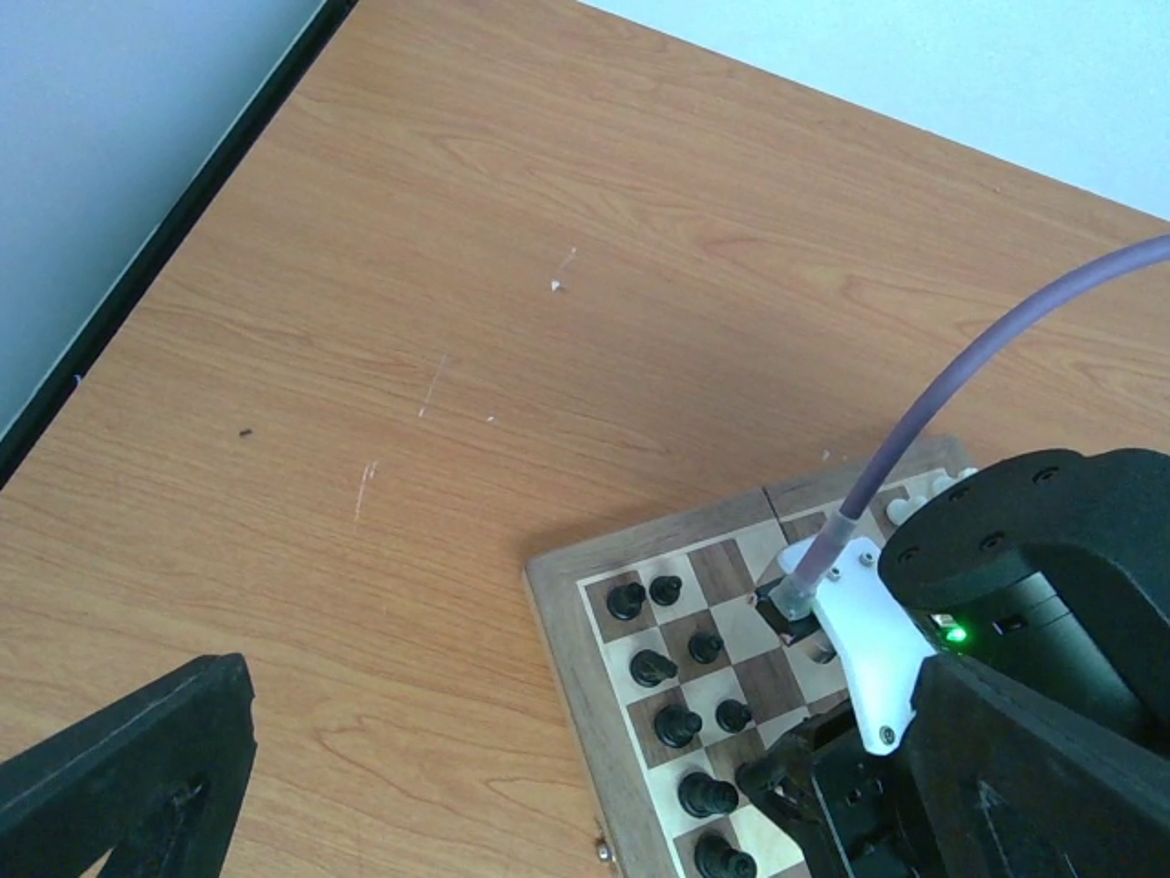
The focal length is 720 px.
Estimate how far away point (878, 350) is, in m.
0.495
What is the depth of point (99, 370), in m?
0.390
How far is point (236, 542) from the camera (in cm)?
36.6
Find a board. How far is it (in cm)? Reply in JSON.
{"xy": [721, 547], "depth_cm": 38.6}
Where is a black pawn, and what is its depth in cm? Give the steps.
Position in the image: (677, 727)
Endpoints: (661, 709), (692, 740)
Size in pixels = sqrt((692 - 661)**2 + (740 - 709)**2) = 44 px
Physical size ~ 2.0 cm
Depth = focal length * physical size / size in pixels = 720 * 2.0 / 44 = 32.7 cm
